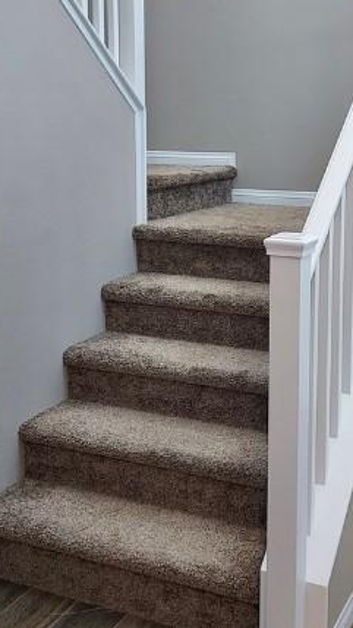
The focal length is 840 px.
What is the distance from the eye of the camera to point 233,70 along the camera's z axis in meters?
3.89

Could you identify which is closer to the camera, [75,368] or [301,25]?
[75,368]

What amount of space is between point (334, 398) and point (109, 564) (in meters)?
0.76

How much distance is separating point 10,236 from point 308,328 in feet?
3.52

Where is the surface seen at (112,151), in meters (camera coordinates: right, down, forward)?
(-0.23, -0.59, 3.04)

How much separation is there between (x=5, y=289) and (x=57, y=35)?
0.84 m

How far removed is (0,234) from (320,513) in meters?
1.21

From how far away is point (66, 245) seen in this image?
2.85m

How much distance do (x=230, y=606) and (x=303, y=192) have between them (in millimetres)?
2138

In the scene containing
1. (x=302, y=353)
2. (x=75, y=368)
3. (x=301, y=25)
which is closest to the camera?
(x=302, y=353)

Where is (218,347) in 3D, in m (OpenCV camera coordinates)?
(0.14, 0.11, 2.88)

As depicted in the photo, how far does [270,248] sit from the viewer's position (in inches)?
72.0

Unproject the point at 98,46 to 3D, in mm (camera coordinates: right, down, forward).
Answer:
(-272, -932, 2882)

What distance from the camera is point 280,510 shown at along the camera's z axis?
6.52 ft

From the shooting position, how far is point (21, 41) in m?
2.52

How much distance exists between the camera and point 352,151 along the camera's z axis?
6.88ft

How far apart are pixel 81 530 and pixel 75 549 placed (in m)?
0.06

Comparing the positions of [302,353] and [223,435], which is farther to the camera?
[223,435]

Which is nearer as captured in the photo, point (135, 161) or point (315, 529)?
point (315, 529)

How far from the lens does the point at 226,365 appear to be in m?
2.68

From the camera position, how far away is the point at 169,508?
2.56 meters

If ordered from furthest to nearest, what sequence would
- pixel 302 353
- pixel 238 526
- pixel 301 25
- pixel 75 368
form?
pixel 301 25 → pixel 75 368 → pixel 238 526 → pixel 302 353

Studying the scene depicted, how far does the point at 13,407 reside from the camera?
2720 mm
